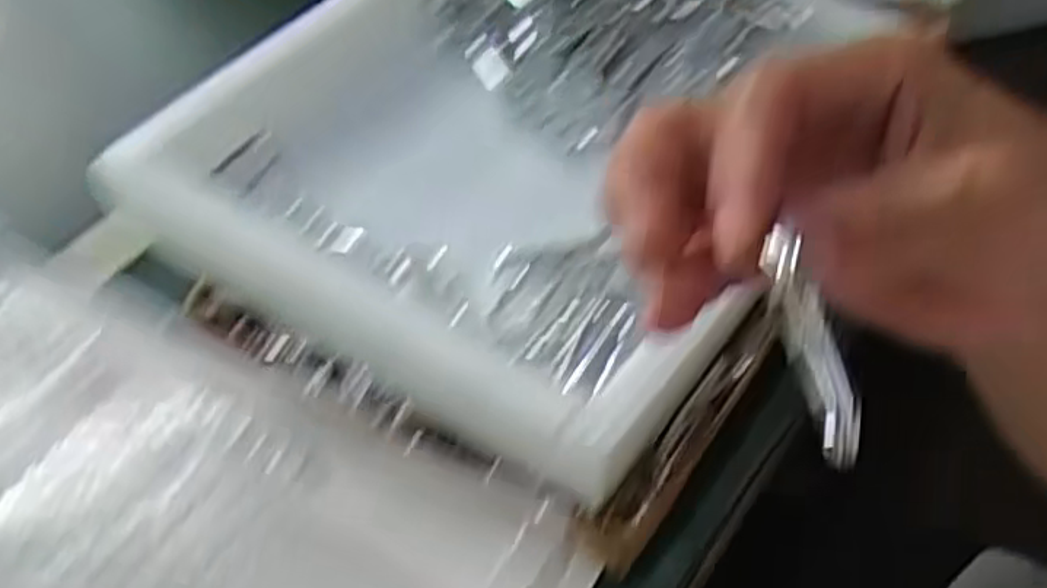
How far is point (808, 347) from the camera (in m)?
0.195
